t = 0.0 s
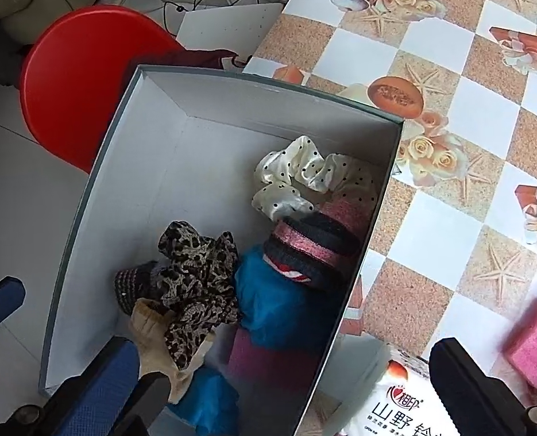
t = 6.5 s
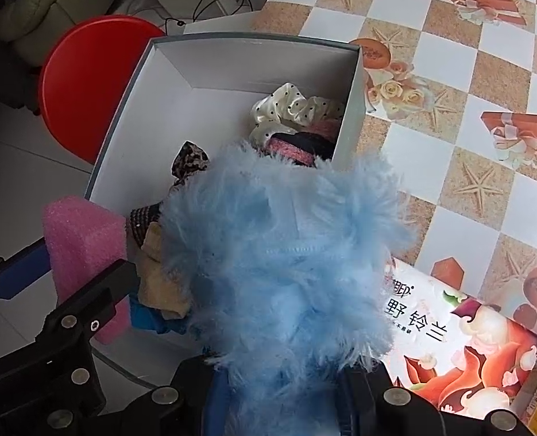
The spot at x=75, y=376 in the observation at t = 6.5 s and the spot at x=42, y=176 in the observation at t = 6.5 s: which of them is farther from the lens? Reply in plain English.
Probably the spot at x=42, y=176 in the observation at t = 6.5 s.
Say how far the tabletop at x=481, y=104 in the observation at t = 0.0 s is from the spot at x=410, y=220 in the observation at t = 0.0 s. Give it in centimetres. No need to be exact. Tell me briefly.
Around 13 cm.
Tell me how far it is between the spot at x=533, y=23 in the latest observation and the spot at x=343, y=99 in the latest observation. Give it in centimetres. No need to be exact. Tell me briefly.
Around 27 cm.
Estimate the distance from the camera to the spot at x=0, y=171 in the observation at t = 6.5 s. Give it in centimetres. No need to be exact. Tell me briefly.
Approximately 140 cm.
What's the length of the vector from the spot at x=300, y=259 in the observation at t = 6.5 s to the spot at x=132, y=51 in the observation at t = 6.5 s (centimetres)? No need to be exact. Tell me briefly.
70 cm
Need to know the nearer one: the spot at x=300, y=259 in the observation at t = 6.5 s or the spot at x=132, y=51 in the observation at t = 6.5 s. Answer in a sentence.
The spot at x=300, y=259 in the observation at t = 6.5 s is closer.
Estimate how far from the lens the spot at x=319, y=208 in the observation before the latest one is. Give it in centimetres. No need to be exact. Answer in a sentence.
Its depth is about 24 cm.
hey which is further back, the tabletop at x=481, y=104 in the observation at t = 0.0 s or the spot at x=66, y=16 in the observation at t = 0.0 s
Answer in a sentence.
The spot at x=66, y=16 in the observation at t = 0.0 s is deeper.
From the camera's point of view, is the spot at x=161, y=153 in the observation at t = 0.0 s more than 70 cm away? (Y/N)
N.
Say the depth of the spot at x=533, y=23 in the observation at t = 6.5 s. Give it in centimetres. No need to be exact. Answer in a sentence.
The spot at x=533, y=23 in the observation at t = 6.5 s sits about 29 cm away.
